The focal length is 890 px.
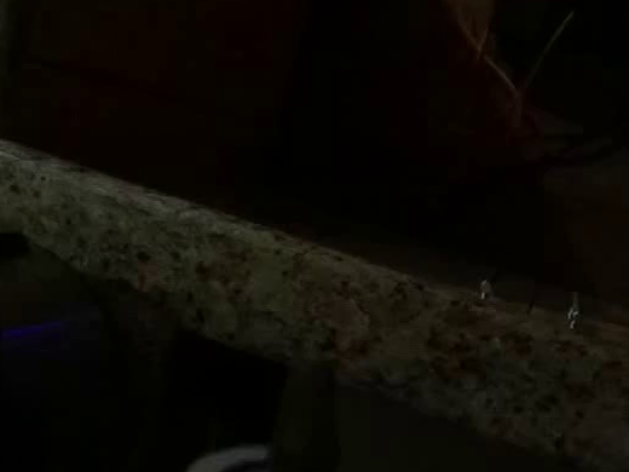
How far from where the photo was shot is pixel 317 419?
0.13m

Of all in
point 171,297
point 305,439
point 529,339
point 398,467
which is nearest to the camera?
point 305,439

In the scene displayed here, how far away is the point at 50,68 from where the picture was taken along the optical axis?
78.0 cm

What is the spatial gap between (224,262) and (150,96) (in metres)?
0.34

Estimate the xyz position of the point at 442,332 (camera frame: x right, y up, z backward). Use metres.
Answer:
(0.092, -0.070, -0.633)

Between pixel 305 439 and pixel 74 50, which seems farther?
pixel 74 50

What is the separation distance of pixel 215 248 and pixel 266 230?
0.131 ft

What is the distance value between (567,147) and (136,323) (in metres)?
0.82

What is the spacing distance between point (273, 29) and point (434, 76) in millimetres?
260

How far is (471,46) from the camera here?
52.47 inches

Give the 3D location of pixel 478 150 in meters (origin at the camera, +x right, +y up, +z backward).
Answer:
(0.248, 0.128, -1.333)

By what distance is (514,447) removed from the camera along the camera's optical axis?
635mm

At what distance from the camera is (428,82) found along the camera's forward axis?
135.1cm

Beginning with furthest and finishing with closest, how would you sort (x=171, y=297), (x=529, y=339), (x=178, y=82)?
(x=178, y=82) > (x=171, y=297) > (x=529, y=339)

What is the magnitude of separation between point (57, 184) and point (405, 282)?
0.911 feet

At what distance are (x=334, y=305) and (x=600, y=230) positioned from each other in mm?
759

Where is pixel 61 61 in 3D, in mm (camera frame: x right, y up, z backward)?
(-211, 145, -793)

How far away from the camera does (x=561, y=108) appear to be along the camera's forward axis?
1302mm

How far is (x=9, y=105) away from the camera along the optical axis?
0.75m

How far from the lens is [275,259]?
664 mm

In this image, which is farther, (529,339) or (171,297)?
(171,297)

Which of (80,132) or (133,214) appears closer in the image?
(133,214)

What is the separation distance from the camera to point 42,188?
2.336 ft
